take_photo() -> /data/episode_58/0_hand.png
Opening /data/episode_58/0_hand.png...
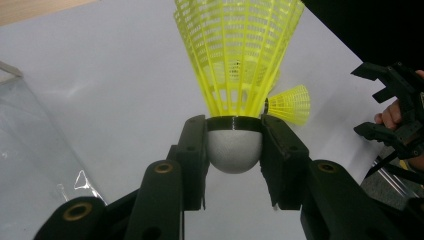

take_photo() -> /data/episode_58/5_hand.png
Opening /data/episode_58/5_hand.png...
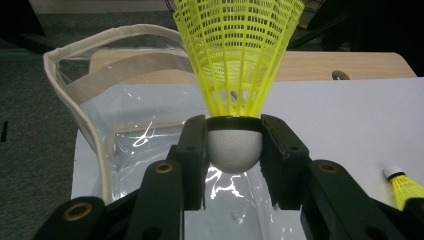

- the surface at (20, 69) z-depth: 1.094 m
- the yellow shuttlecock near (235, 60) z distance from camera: 0.094 m
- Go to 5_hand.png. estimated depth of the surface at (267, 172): 0.091 m
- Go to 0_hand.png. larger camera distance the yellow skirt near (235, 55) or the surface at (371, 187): The surface at (371, 187)
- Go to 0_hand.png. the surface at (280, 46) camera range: 0.092 m
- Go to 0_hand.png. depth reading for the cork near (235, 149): 0.089 m
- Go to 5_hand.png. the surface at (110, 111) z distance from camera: 0.347 m
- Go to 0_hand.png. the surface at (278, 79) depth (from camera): 0.397 m
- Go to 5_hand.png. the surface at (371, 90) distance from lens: 0.492 m
